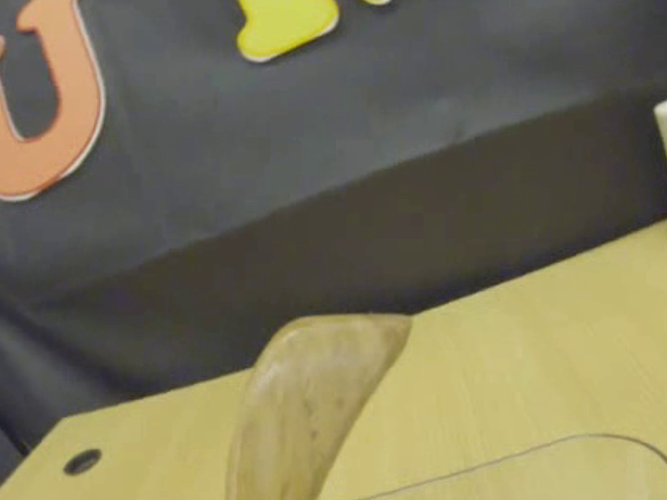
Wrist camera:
Camera-to-spot at (53,212) range? (Unit: cm)
67.8 cm

distance camera the spot at (53,46)
(Unit: cm)
60.5 cm

Find the distance between the spot at (613,24) and the camera. (Unit: cm)
43.6 cm

Can you tell how far the spot at (331,236) is from the camera? (Unit: cm)
60.3 cm

Distance of the spot at (266,226) relative to the spot at (53,212)? (Unit: cm)
33.1 cm

